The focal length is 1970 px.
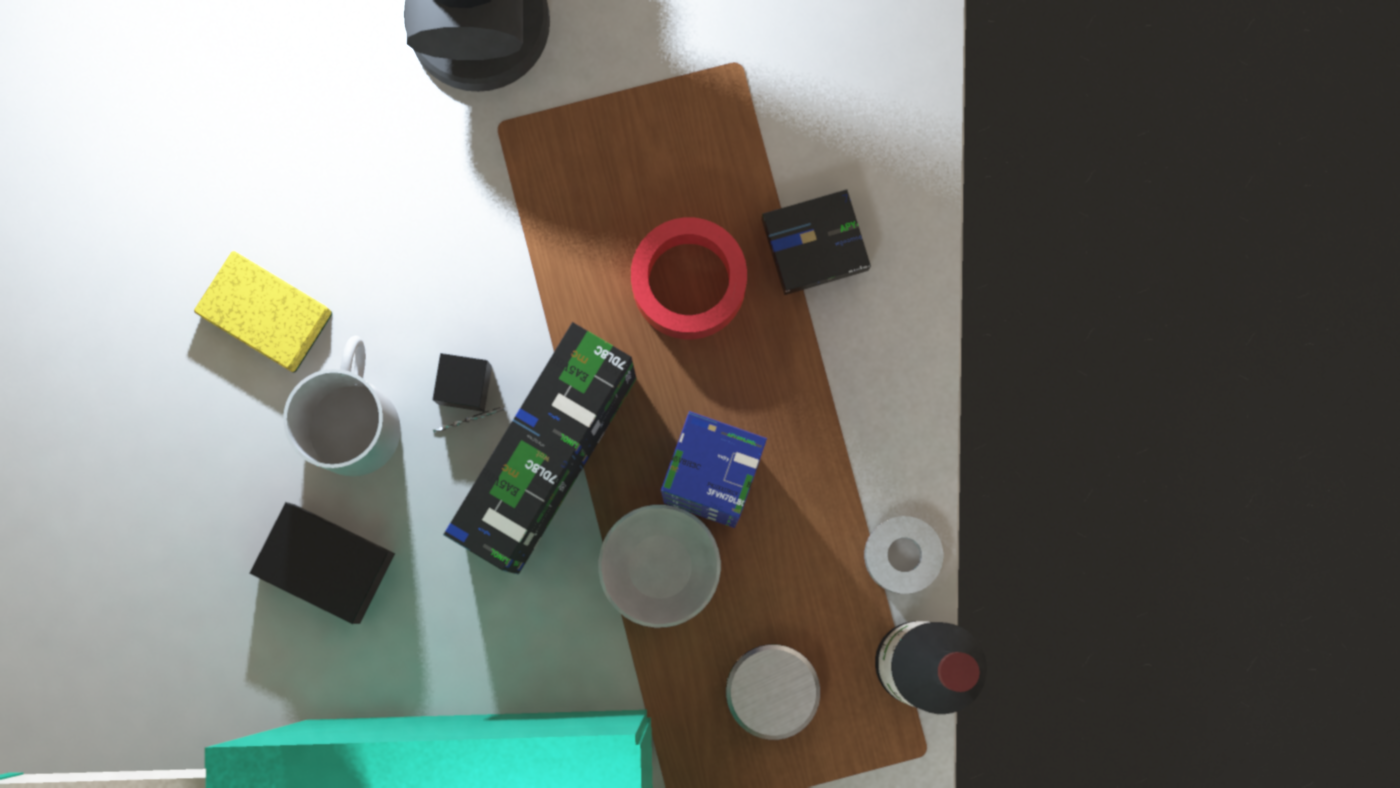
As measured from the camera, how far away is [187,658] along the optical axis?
181.8cm

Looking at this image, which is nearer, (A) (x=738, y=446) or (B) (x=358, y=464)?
(A) (x=738, y=446)

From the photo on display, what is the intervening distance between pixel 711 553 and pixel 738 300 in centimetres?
23.3

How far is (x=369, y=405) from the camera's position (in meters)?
1.84

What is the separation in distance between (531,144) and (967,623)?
37.78 inches

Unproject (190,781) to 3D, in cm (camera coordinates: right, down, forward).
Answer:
(-37.8, 28.8, 146.2)

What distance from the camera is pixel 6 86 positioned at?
1.88 m

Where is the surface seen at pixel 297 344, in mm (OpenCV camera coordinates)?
(-372, -46, 1819)

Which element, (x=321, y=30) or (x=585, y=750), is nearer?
(x=585, y=750)

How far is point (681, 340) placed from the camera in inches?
72.87

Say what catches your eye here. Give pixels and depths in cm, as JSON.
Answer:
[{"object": "box", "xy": [322, 563], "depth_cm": 178.3}]

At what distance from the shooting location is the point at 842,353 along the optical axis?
1852mm

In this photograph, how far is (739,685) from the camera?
1781 mm

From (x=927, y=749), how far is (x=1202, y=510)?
33.28 inches

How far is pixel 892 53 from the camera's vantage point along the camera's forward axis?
6.182 ft

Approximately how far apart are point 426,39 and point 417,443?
37.3 centimetres

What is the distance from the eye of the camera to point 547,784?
1427mm
